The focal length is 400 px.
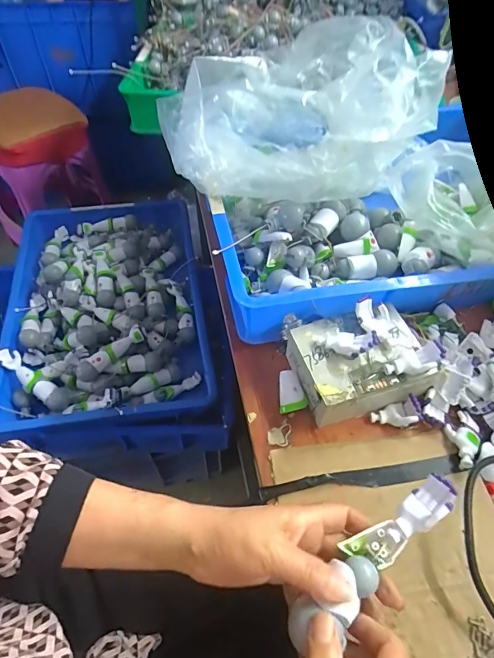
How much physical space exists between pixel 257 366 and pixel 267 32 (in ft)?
2.041

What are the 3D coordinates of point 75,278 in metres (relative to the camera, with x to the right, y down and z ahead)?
(-0.348, -0.103, 0.817)

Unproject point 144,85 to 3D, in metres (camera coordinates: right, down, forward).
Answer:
(-0.191, -0.454, 0.750)

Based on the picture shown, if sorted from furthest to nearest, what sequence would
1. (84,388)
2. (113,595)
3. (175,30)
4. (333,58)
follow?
(175,30) > (84,388) > (333,58) > (113,595)

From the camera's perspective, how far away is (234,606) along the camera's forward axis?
438mm

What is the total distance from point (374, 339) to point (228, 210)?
280 millimetres

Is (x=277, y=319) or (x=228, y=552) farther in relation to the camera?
(x=277, y=319)

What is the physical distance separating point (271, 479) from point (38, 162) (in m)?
1.250

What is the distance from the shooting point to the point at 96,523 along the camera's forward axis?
285mm

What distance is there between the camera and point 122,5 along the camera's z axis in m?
1.310

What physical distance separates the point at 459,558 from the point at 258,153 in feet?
1.464

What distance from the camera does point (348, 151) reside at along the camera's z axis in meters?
0.453

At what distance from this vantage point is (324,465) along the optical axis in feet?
1.254

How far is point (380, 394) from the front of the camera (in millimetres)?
391

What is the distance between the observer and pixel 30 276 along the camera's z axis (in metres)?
0.869

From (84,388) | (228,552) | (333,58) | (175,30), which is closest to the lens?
(228,552)

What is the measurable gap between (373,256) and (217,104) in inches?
11.78

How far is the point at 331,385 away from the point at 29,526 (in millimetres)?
267

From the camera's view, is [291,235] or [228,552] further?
[291,235]

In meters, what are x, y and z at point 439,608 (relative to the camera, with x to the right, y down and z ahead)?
(0.152, 0.220, 0.317)

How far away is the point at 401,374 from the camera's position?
0.383 metres

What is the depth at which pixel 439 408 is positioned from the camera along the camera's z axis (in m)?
0.413

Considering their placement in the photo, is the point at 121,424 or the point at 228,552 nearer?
the point at 228,552
